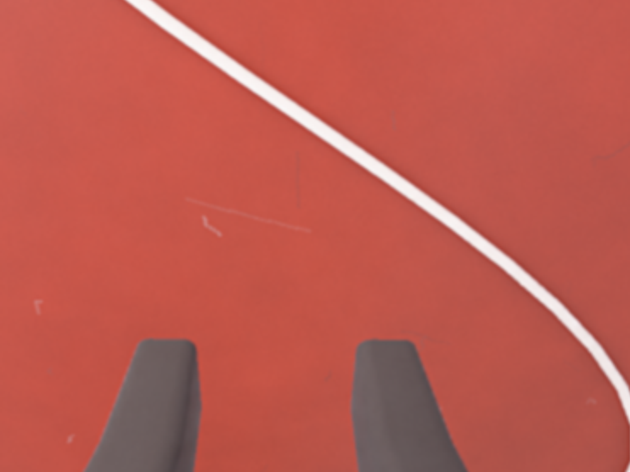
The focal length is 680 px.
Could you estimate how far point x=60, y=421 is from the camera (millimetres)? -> Somewhere near 239 millimetres.
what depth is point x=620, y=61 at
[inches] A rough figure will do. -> 7 inches from the camera.
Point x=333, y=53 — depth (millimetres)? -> Depth: 167 millimetres.
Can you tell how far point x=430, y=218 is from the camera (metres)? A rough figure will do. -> I'd estimate 0.20 metres.
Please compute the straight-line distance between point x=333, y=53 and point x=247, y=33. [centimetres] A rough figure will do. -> Best guess: 2 centimetres.
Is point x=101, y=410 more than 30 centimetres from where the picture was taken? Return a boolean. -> False
